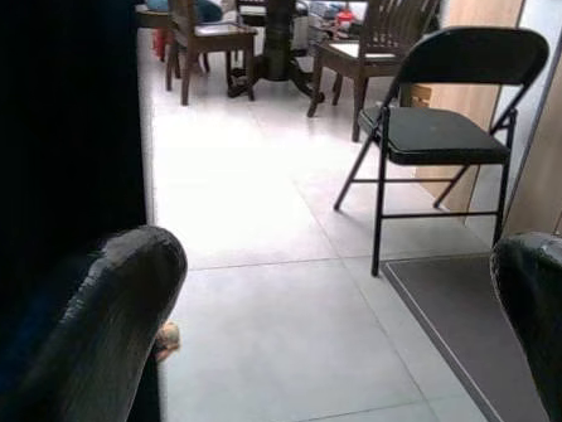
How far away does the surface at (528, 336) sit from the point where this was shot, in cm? 9.3 cm
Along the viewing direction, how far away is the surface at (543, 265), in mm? 84 mm
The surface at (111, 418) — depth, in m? 0.075 m
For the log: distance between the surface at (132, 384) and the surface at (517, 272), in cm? 7.1 cm
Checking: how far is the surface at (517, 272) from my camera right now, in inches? 3.7 in
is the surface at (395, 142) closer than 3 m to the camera yes
